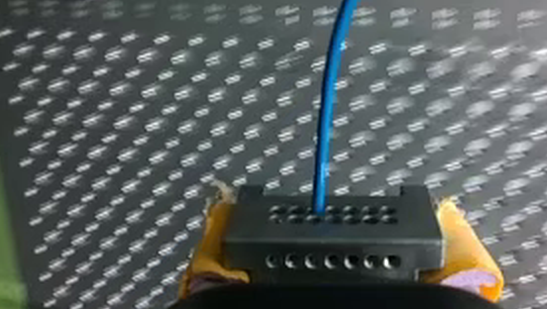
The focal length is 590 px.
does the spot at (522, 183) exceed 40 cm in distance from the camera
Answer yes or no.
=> no
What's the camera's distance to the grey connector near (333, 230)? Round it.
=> approx. 11 cm
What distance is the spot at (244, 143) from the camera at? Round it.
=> approx. 34 cm
